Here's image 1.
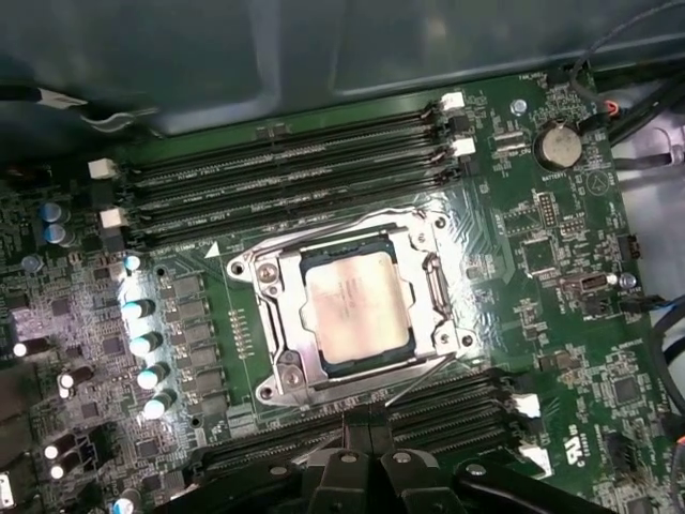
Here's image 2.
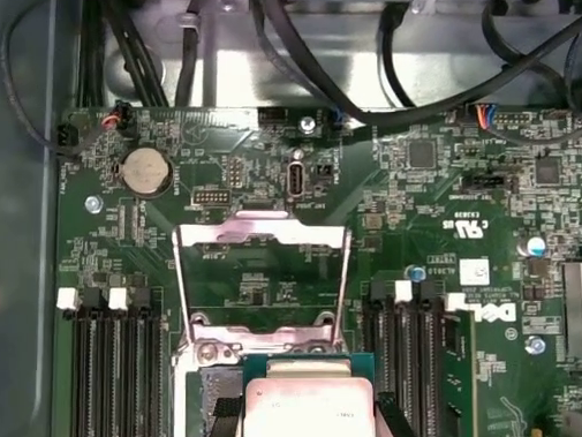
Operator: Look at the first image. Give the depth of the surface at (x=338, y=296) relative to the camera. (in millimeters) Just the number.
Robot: 183
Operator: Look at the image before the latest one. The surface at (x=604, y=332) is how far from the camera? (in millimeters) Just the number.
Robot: 206
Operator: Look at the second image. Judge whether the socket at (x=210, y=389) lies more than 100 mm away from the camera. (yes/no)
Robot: Yes.
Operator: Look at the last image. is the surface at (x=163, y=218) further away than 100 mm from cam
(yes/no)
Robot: Yes.
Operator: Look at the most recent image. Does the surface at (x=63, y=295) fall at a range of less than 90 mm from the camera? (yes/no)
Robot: No.
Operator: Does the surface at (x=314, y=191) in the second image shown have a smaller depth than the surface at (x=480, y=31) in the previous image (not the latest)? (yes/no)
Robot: No.
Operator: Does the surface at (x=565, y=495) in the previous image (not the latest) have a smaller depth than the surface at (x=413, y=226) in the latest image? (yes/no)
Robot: Yes.
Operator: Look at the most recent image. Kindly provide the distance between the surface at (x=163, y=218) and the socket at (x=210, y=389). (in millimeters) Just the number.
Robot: 76
